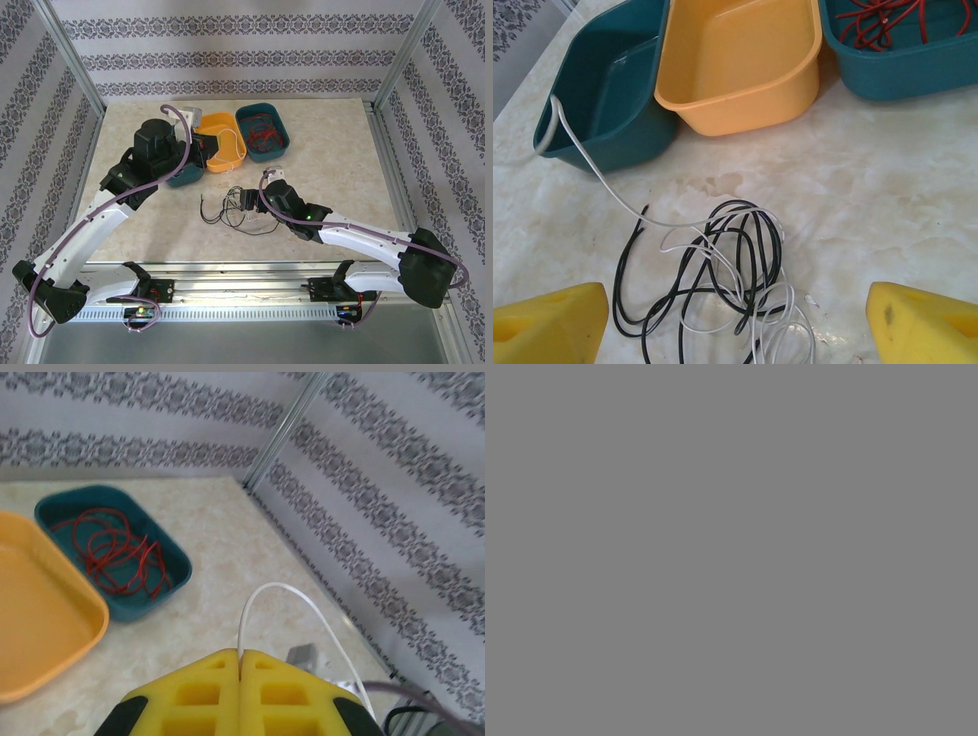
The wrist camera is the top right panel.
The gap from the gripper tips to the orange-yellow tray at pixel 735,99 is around 19 cm.
